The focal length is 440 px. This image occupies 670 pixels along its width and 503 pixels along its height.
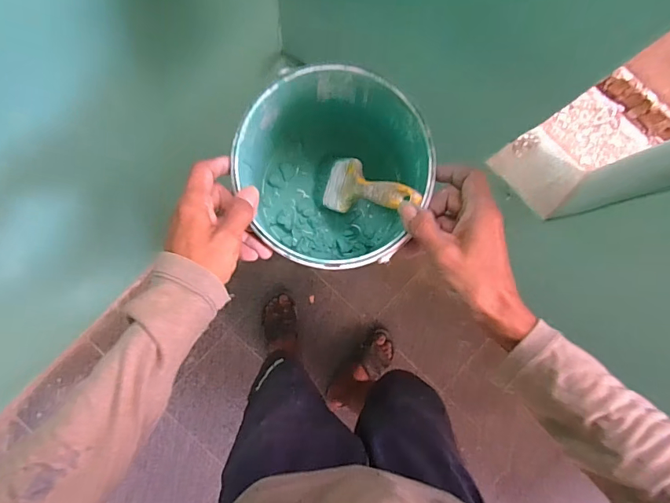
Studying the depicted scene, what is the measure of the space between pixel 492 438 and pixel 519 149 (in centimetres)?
98.7

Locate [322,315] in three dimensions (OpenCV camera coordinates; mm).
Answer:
(-39, 197, 1364)

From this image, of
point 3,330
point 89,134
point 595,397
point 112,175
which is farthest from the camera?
point 3,330

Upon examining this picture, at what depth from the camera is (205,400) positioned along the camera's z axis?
1338mm

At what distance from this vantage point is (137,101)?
69.8 cm

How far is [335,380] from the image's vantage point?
133.0 centimetres

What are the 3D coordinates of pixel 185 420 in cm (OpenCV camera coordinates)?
(-45.0, 51.1, 133.5)

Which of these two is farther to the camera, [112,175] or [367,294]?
[367,294]

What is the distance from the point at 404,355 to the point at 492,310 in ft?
3.423

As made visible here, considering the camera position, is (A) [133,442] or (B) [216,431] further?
(B) [216,431]

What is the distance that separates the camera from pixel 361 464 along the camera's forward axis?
57.1 centimetres

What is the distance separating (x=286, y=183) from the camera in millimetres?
557

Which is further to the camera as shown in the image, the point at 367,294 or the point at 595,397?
the point at 367,294

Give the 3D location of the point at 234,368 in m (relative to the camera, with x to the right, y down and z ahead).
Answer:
(-0.304, 0.355, 1.338)

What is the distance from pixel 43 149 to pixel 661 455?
0.888m

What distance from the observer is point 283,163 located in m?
0.553

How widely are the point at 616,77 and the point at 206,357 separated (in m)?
1.539

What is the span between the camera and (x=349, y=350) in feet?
4.438

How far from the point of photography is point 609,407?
30.9cm

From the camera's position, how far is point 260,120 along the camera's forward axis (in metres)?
0.435

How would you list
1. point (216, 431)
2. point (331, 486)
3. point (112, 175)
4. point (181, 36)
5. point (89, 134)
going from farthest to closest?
point (216, 431), point (112, 175), point (89, 134), point (181, 36), point (331, 486)

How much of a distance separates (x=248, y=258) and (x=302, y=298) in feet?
3.169

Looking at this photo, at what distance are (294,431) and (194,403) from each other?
2.579 feet
